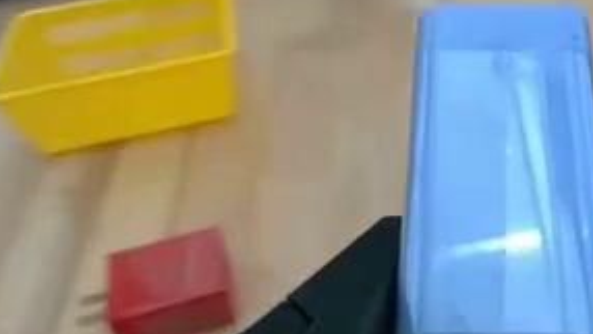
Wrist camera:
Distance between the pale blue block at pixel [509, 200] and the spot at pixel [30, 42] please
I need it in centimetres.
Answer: 48.8 centimeters
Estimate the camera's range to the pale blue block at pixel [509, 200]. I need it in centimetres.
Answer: 8.0 centimeters
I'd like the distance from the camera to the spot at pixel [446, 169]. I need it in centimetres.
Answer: 8.4 centimeters
